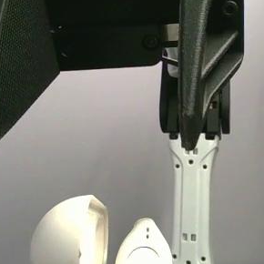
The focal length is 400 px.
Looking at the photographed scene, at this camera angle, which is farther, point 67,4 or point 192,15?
point 67,4

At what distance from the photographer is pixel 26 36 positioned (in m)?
0.157

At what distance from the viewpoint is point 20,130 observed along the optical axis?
79.9cm

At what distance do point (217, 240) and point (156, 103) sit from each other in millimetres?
310

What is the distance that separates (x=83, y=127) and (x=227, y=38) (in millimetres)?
656

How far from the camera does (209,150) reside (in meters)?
0.493

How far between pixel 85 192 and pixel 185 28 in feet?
2.350

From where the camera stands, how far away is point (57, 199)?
0.816m

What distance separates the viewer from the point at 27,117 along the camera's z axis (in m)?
0.795

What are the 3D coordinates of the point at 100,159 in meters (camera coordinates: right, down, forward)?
(-0.062, 0.055, 0.805)

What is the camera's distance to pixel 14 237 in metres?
0.825

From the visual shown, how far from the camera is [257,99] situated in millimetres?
783

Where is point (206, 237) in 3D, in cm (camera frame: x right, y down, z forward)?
(9.0, 12.5, 48.2)

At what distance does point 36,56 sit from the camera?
0.544ft

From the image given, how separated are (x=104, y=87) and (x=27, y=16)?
628 millimetres

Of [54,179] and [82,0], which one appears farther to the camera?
[54,179]

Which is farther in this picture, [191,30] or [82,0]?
[82,0]
